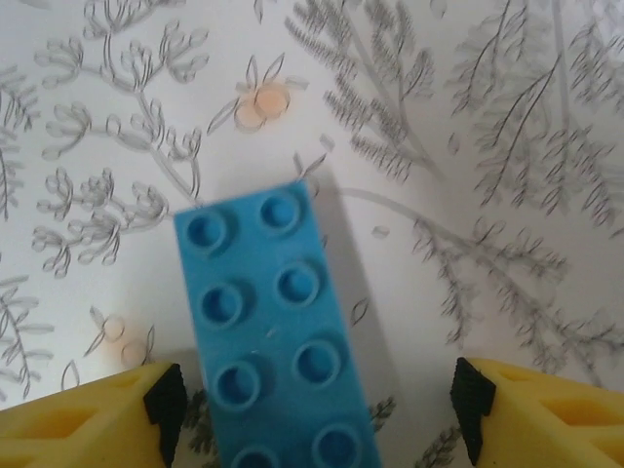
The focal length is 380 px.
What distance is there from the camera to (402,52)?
0.380ft

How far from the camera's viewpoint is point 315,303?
0.08m

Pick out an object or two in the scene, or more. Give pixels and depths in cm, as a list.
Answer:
- blue lego (268, 361): 7.8 cm

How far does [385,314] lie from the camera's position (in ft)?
0.33

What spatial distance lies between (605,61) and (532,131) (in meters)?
0.03

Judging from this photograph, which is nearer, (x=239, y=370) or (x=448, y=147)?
(x=239, y=370)

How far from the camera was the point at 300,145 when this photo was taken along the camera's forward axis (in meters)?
0.11

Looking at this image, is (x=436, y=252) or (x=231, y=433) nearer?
(x=231, y=433)

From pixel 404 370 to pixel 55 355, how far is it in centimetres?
9.1

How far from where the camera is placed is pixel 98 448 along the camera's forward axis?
58mm

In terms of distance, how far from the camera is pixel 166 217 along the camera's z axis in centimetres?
10.6

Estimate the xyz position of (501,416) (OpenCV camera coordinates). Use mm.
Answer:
(36, 35, 73)

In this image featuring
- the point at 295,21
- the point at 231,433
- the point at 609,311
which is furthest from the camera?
the point at 295,21

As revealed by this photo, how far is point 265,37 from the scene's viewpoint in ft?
0.39

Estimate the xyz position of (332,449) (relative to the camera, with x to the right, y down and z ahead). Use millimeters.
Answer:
(4, 42, 73)

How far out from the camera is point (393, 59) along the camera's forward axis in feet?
0.38

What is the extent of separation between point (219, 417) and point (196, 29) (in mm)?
112
